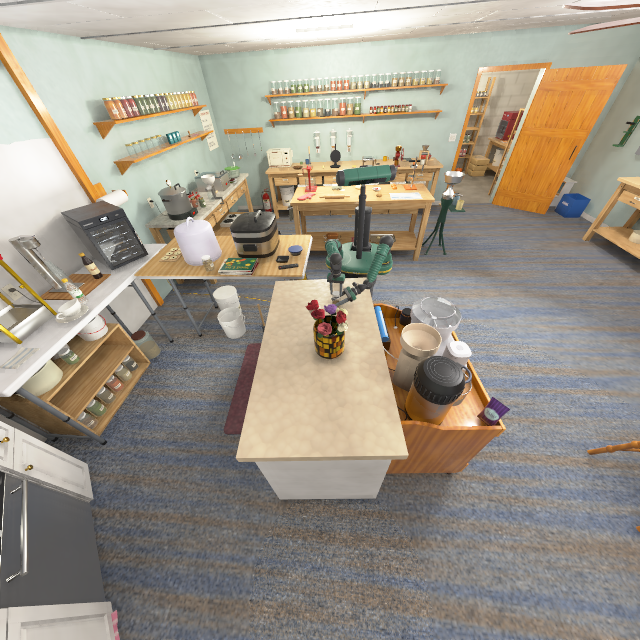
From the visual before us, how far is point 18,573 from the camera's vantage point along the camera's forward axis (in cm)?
102.1

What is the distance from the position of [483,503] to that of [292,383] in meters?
1.543

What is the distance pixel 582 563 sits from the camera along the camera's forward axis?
1454mm

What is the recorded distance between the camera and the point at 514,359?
2492 millimetres

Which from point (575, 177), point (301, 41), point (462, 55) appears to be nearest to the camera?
point (301, 41)

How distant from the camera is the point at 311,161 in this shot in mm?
5129

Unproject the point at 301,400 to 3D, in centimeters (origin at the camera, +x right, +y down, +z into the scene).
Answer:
(-9.3, 40.6, 127.9)

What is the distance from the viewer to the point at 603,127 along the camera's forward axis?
171.76 inches

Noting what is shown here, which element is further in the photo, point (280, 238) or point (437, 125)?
point (437, 125)

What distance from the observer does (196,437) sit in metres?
2.090

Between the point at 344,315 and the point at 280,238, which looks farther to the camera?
the point at 280,238

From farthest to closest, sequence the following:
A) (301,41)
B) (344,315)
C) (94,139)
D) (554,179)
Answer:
(554,179), (301,41), (94,139), (344,315)

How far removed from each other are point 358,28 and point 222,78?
2.760 m

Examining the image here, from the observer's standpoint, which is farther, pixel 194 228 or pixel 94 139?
pixel 94 139

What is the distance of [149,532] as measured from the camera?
1.655 meters

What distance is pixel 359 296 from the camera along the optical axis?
6.114ft

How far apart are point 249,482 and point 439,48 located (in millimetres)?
6261

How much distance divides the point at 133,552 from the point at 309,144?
5989 millimetres

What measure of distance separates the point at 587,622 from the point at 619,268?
418.5 cm

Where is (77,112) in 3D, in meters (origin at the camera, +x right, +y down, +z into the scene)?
(-2.240, -1.916, 2.341)

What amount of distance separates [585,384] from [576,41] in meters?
5.188

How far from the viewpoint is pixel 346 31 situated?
8.667 feet

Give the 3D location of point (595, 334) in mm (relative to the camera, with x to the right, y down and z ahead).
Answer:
(2901, 153, 2669)
